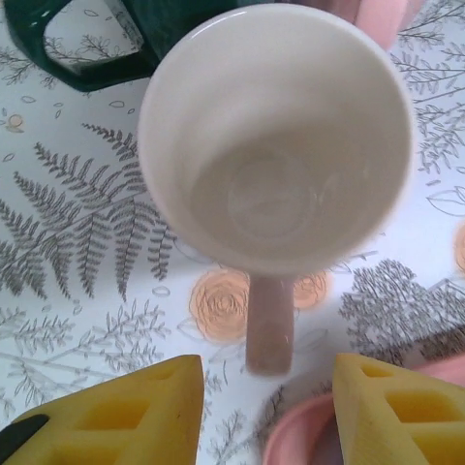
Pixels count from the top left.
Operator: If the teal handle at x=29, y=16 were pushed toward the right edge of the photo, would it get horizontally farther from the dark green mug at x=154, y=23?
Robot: No
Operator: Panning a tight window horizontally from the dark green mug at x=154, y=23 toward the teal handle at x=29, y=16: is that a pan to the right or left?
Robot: Left
